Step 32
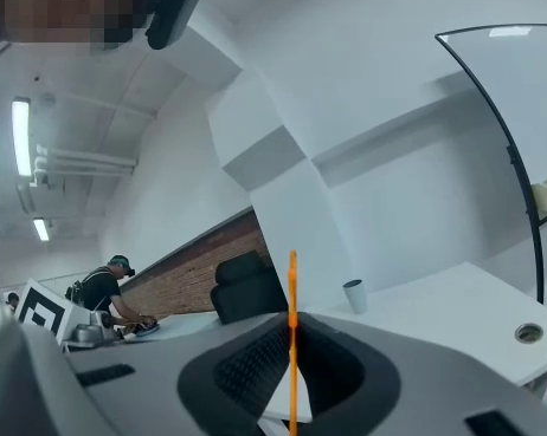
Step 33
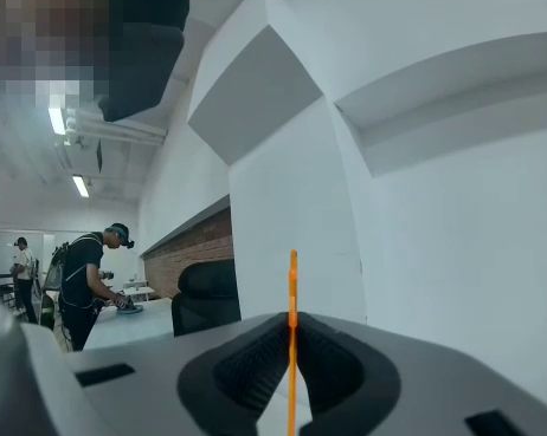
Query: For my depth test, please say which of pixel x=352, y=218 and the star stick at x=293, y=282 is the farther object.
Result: pixel x=352, y=218
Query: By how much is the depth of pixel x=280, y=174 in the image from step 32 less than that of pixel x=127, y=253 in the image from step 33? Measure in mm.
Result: 3302
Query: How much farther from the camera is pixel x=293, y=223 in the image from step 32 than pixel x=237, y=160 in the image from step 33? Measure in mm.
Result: 317
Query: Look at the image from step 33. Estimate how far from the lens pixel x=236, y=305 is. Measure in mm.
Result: 678
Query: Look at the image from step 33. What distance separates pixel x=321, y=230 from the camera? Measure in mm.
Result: 322
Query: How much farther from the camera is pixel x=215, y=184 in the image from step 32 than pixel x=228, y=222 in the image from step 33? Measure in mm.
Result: 311
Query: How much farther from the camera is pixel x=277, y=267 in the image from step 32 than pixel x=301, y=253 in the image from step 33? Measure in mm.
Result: 599
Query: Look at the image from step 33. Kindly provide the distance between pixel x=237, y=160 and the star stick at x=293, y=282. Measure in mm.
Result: 529
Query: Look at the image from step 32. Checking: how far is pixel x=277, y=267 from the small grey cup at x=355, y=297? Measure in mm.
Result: 480
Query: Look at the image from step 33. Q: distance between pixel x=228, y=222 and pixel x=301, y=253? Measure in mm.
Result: 674
